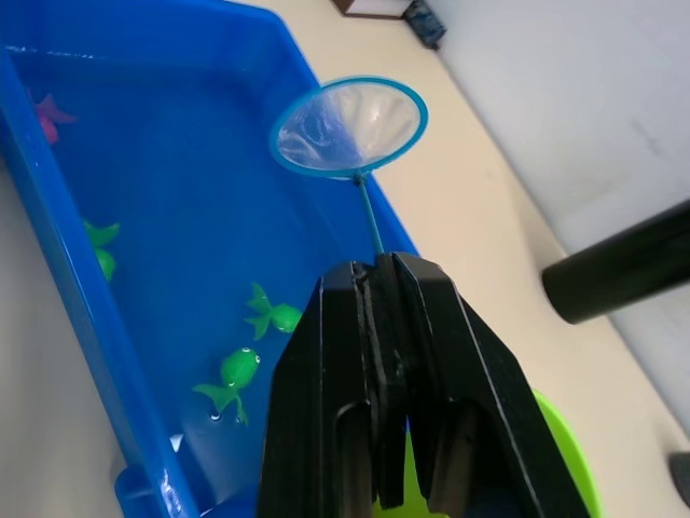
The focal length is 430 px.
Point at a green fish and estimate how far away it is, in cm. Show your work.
Location: (238, 367)
Edge pixels: (216, 410), (258, 365)
Apparent size = sqrt((258 - 216)^2 + (410 - 365)^2) = 62 px
Physical size ≈ 3.2 cm
Depth = focal length * physical size / apparent size = 430 * 3.2 / 62 = 22.2 cm
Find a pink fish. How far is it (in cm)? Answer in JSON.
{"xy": [49, 113], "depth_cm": 23.6}
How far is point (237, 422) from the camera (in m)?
0.220
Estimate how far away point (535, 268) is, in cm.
54.4
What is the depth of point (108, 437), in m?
0.197
